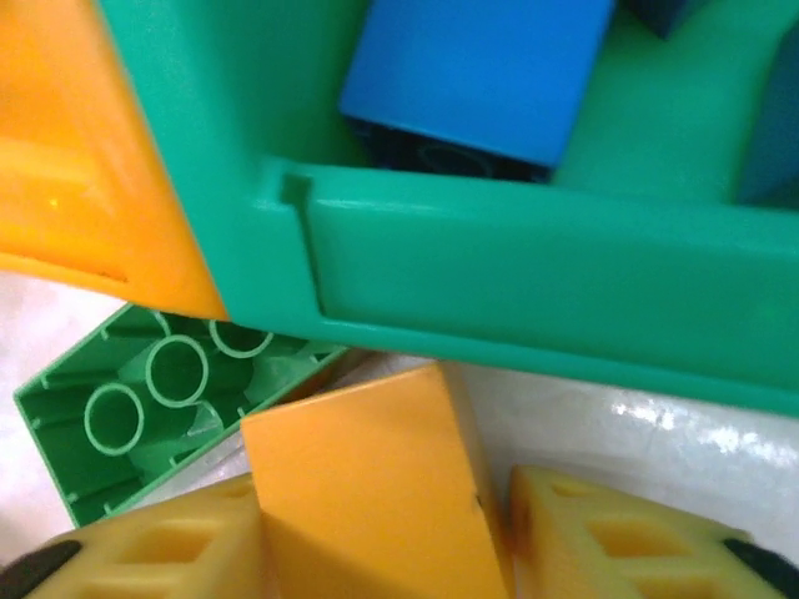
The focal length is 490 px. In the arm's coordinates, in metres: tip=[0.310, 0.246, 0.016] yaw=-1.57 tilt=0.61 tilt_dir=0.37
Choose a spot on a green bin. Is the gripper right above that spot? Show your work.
Green bin: at (524, 268)
Where the gripper would land: (402, 490)
Error right in the image ≈ 0.023 m
Error up in the image ≈ 0.035 m
Image right, in the arm's axes = (cos(yaw), sin(yaw)) = (cos(-1.57), sin(-1.57)) = (0.001, -1.000)
Image up, in the arm's axes = (-sin(yaw), cos(yaw)) = (1.000, 0.001)
Move = error right · image right + error up · image up = 0.023 · (0.001, -1.000) + 0.035 · (1.000, 0.001) = (0.035, -0.023) m
New position = tip + move = (0.310, 0.246) + (0.035, -0.023) = (0.345, 0.223) m
Length of the move = √(0.035² + (-0.023)²) = 0.042 m
Lined up (within 0.02 m)? 0.042 ≥ 0.02, so no
